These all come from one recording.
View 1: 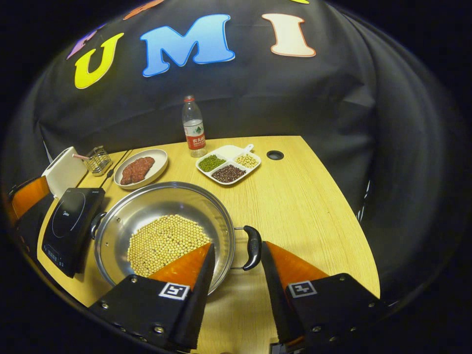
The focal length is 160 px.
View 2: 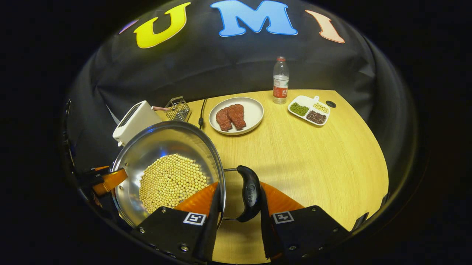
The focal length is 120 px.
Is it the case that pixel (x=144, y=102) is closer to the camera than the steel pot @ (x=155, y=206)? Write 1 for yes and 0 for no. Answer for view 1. 0
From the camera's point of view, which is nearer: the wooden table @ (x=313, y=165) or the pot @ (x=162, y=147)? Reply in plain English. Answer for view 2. It's the pot.
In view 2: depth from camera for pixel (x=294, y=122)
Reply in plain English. Estimated at 15.0in.
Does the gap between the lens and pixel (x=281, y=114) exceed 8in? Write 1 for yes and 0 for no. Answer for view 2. 1
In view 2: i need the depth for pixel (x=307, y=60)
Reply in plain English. About 14.8in.
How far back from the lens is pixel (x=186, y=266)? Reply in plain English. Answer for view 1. Roughly 3.8in from the viewpoint.
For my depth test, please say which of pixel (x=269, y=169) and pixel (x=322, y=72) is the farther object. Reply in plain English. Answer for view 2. Farther: pixel (x=322, y=72)
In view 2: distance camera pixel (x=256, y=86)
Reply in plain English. Somewhere near 21.1in.
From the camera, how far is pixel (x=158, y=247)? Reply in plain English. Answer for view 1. It's about 9.5in away.
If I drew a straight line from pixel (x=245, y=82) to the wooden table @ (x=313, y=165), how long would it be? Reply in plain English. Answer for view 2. Roughly 19.4in in a straight line.
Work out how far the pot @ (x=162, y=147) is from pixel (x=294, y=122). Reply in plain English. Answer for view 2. ~16.0in
